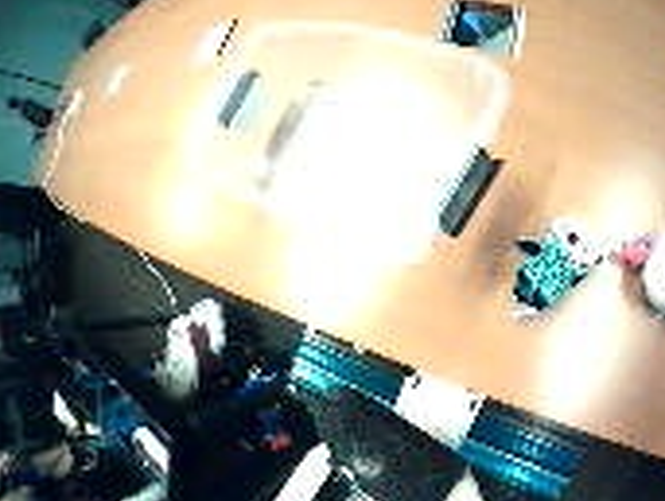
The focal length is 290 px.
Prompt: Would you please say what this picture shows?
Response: The picture shows a tilted view of a light wooden table with a very bright glare over a pale tray-like object, a few small items on the table, and dark clutter beside it.

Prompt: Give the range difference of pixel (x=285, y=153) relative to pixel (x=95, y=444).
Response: about -9.2cm

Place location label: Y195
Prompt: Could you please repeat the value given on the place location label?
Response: The place location label gives the value Y195.

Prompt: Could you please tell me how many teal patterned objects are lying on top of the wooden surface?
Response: There is one teal patterned object on the wooden surface.

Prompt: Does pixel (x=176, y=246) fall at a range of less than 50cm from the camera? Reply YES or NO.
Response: NO

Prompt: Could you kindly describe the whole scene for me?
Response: A light wooden table with a curved edge fills much of the view, and a strong glare washes out a pale, tray-like object with dark openings at its sides. A small teal and white item and something pink lie towards the right. Below the table edge there is a dark, cluttered area with white and blue objects.

